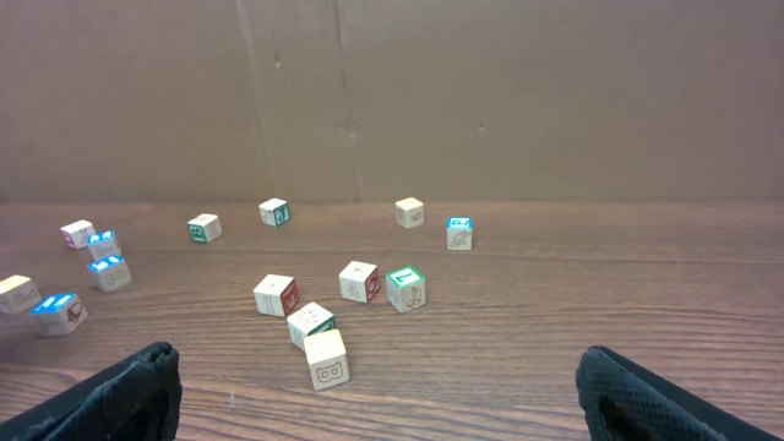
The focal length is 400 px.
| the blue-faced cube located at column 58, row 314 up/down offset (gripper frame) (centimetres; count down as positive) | 18 |
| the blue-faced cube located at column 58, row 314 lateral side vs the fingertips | left |
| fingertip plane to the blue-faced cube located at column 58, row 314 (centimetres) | 24 |
